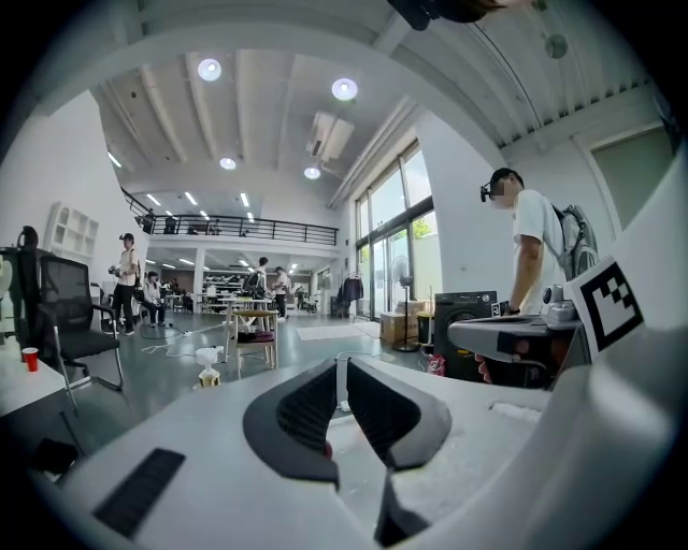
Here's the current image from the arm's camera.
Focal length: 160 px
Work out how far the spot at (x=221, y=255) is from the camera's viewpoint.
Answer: around 17.6 feet
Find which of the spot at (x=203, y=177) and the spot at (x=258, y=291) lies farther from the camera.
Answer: the spot at (x=203, y=177)
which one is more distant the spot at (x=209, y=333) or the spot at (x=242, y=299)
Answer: the spot at (x=209, y=333)
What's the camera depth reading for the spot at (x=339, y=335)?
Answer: around 10.3 feet
